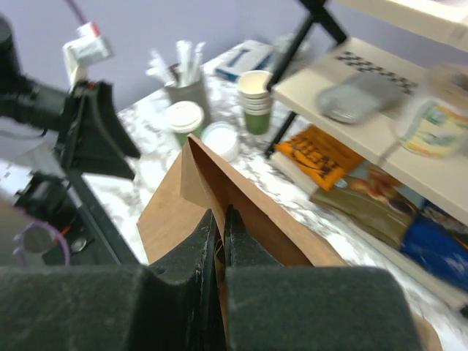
How much is the width of the white lid at x=184, y=115? No need to be exact.

87 mm

Let me check the distance from the cup at x=194, y=93 to the white lid at x=184, y=115. No need to be exact.

67 mm

